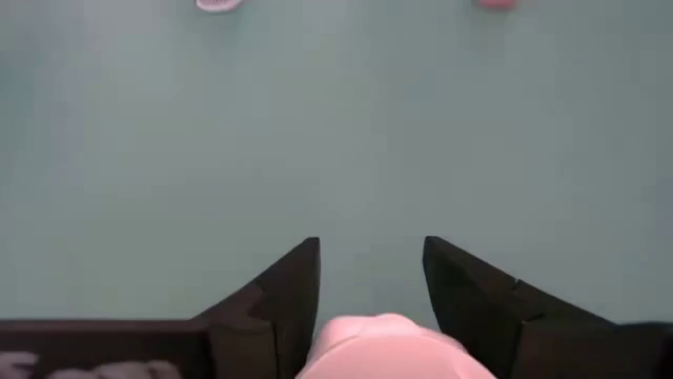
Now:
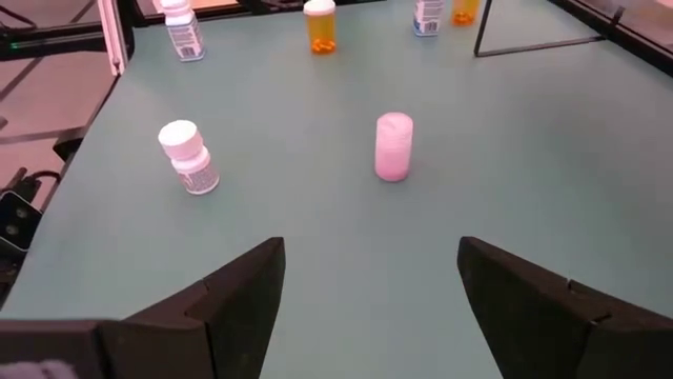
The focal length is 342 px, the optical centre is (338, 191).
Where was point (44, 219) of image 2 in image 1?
out of view
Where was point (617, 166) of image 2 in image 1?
out of view
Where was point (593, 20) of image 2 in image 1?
out of view
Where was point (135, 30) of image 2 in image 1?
out of view
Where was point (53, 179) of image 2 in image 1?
out of view
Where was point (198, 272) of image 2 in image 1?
[222, 106]
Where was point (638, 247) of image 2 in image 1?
out of view
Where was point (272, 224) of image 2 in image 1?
[327, 52]
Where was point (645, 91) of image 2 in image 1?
out of view
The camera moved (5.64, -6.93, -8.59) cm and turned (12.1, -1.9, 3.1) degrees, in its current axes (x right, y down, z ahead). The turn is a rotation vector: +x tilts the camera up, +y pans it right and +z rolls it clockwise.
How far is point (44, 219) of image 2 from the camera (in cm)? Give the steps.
In image 1: out of view, so can't triangulate
Depth by eye ≈ 32.3 cm
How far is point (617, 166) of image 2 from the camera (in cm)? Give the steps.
In image 1: out of view, so can't triangulate
Depth by eye ≈ 33.1 cm
